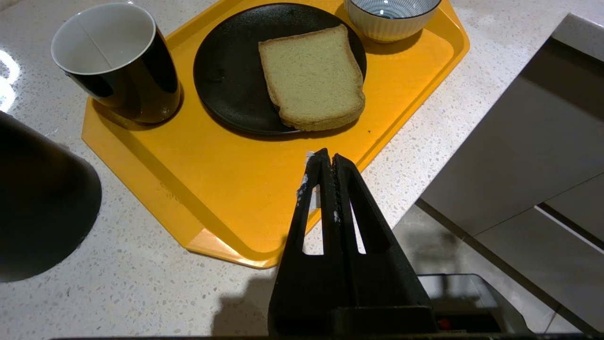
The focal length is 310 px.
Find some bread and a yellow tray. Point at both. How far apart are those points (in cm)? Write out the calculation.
Bread: pixel (314, 77), depth ≈ 34.7 cm
Yellow tray: pixel (226, 189), depth ≈ 31.8 cm
Gap in the image plane ≈ 15.4 cm
Depth gap = 34.7 - 31.8 = 2.9 cm
Straight-line distance = √(gap in the image plane² + depth gap²) = √(15.4² + 2.9²) = 15.7 cm
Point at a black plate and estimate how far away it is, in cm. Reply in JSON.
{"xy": [222, 80], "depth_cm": 36.5}
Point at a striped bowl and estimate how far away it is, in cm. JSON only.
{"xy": [391, 19], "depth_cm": 33.8}
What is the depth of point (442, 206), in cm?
105.5
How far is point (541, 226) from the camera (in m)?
0.79
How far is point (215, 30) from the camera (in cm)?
38.7
